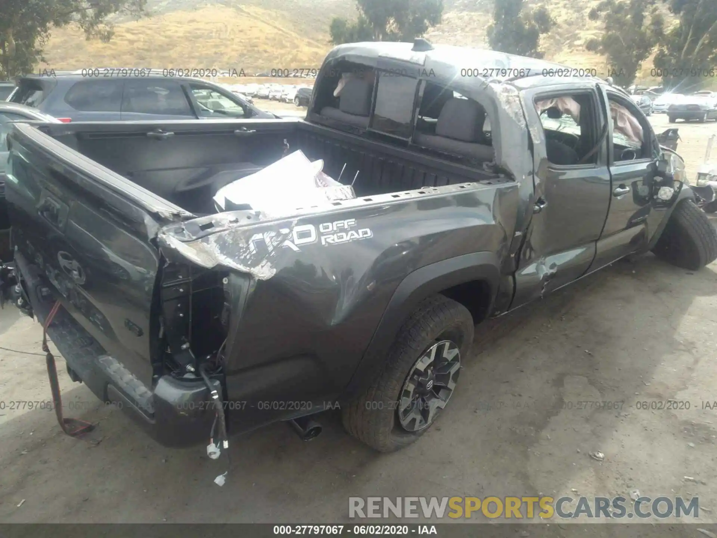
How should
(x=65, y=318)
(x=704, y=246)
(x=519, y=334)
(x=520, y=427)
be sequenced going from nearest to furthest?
1. (x=65, y=318)
2. (x=520, y=427)
3. (x=519, y=334)
4. (x=704, y=246)

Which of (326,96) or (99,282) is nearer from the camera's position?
(99,282)

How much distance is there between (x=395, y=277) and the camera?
226 centimetres

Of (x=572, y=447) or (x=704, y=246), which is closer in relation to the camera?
(x=572, y=447)

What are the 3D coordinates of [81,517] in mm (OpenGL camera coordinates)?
(-1253, -1124, -2371)

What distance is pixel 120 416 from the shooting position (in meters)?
3.01

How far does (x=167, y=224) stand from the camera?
178 cm

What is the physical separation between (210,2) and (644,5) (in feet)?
178

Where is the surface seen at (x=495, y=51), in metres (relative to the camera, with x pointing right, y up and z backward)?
(0.84, 1.34, -3.23)

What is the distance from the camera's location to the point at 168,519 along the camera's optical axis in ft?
7.83

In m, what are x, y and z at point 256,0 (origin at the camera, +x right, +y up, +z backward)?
(-14.79, 38.81, -75.81)

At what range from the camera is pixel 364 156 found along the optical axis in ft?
11.8

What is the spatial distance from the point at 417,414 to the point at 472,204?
1.15 meters

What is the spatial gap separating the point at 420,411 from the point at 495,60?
212 cm

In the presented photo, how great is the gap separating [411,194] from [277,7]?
273 feet

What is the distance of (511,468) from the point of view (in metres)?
2.77

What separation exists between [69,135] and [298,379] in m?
2.17

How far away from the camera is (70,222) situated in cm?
221

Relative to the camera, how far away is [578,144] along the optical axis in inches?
142

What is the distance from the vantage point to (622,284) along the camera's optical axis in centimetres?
495

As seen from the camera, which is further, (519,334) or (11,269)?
(519,334)

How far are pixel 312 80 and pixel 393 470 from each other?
36897 millimetres

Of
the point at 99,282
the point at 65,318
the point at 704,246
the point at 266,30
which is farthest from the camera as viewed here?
the point at 266,30
